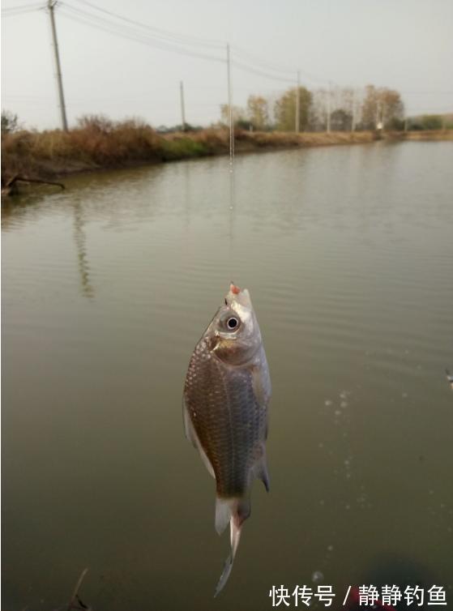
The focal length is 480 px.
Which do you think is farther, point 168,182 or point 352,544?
point 168,182

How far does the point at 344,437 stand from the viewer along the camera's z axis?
380 cm

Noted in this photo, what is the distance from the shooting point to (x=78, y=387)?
474 centimetres

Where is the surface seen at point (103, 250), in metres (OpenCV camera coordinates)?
(-2.57, -1.14, 10.08)

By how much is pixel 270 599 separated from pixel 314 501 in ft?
2.36

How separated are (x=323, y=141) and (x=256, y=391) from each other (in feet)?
189

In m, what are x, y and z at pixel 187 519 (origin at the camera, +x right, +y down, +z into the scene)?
(-0.25, 1.39, 3.14)

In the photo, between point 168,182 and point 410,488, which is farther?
point 168,182

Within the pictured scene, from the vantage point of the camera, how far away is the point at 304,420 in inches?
159

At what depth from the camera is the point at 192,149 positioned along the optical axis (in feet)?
131

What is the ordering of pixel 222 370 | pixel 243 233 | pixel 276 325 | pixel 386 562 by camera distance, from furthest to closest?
pixel 243 233, pixel 276 325, pixel 386 562, pixel 222 370

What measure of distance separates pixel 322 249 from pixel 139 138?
2939cm

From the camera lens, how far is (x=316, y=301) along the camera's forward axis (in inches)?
256

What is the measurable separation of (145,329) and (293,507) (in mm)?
3295

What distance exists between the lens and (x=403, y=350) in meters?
5.06

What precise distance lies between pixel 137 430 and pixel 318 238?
23.0ft

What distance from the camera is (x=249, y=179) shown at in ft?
70.9

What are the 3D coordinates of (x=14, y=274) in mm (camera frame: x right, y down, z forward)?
(-3872, -569, 8797)

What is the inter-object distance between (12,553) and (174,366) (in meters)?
2.40

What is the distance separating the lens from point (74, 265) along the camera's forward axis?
30.0 feet

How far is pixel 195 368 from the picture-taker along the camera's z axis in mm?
1657

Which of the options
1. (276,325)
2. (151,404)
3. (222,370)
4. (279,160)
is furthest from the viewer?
(279,160)

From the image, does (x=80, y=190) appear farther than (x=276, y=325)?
Yes
